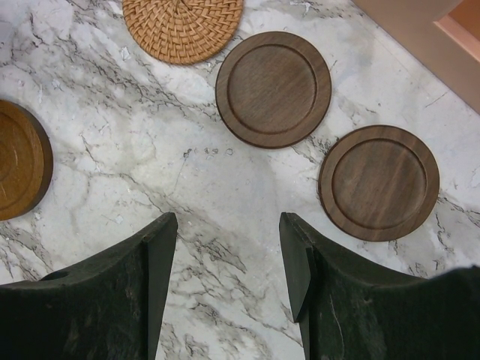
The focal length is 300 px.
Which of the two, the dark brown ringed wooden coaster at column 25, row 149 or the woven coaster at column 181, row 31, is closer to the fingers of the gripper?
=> The answer is the woven coaster.
